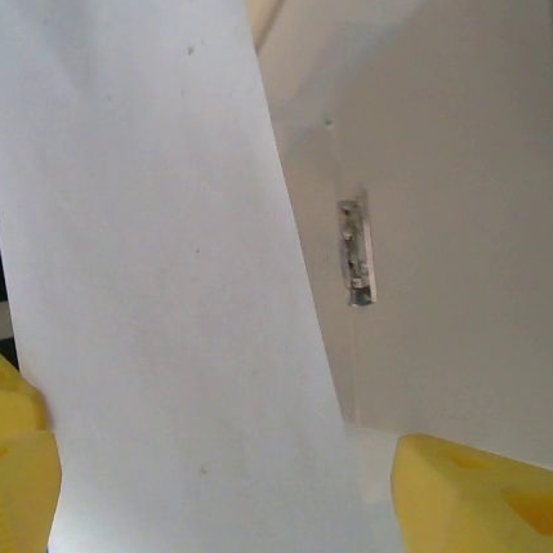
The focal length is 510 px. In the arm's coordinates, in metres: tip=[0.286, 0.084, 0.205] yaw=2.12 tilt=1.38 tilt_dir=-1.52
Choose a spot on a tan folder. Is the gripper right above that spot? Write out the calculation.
Tan folder: pixel (454, 286)
Spot straight below the gripper: right of the image
Offset right in the image: about -0.195 m
Offset up in the image: about 0.032 m
Image right, in the arm's axes = (cos(yaw), sin(yaw)) = (cos(2.12), sin(2.12)) = (-0.522, 0.853)
Image up, in the arm's axes = (-sin(yaw), cos(yaw)) = (-0.853, -0.522)
Move = offset right * image right + offset up * image up = -0.195 * (-0.522, 0.853) + 0.032 * (-0.853, -0.522) = (0.074, -0.183) m
Goal = tip + move = (0.286, 0.084) + (0.074, -0.183) = (0.360, -0.099) m
Length of the move = sqrt(0.074^2 + (-0.183)^2) = 0.197 m
Lined up (within 0.02 m)? 0.197 >= 0.02, so no
